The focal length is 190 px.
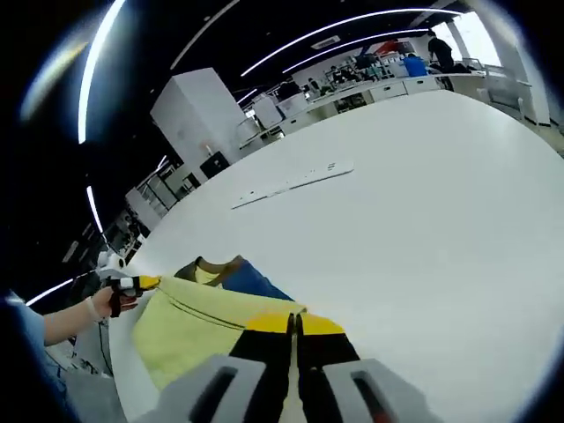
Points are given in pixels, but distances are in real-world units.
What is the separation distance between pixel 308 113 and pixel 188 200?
165.5cm

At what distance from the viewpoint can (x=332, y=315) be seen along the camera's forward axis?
0.122 meters

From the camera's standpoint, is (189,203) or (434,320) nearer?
(434,320)

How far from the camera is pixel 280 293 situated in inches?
6.31

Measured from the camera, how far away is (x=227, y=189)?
24.28 inches

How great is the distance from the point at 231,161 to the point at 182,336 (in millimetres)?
2714

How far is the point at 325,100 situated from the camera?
1.847 m

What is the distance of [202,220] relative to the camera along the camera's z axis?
0.502 m

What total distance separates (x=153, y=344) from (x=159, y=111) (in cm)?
358.8

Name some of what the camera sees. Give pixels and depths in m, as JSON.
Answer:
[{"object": "white pillar", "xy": [198, 119], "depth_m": 2.189}, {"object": "yellow garment", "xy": [189, 326], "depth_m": 0.174}, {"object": "pale template strip", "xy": [291, 184], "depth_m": 0.339}]

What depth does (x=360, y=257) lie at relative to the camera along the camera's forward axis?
0.486ft

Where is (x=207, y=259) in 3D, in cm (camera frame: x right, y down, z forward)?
(-14.5, 6.0, 29.5)

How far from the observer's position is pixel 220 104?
8.050 feet

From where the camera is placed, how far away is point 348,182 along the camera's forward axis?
0.803ft

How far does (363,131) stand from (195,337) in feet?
1.603

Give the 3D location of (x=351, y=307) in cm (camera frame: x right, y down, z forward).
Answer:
(4.3, 6.0, 12.0)

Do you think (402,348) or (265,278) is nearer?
(402,348)

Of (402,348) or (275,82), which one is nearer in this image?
(402,348)
